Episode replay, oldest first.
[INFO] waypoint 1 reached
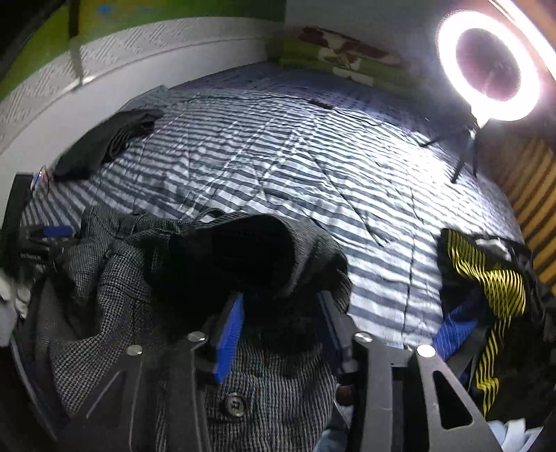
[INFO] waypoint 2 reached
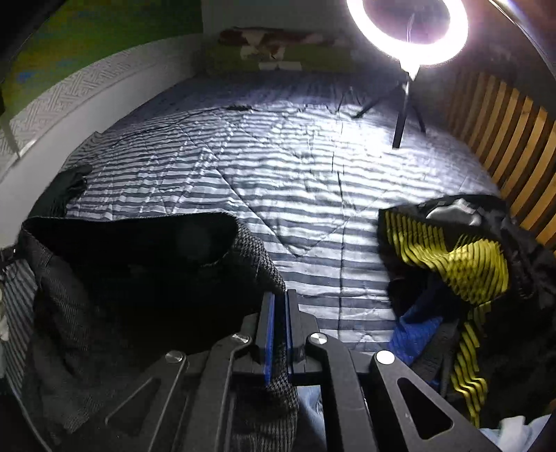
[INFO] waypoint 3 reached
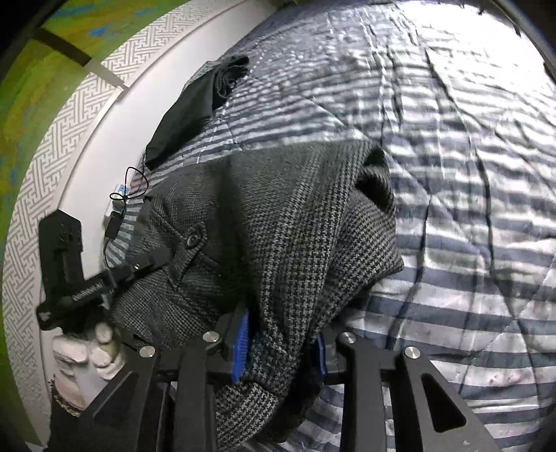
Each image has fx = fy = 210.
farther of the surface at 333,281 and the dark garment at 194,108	the dark garment at 194,108
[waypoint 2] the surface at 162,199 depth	0.290 m
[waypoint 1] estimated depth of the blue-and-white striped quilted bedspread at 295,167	0.313 m
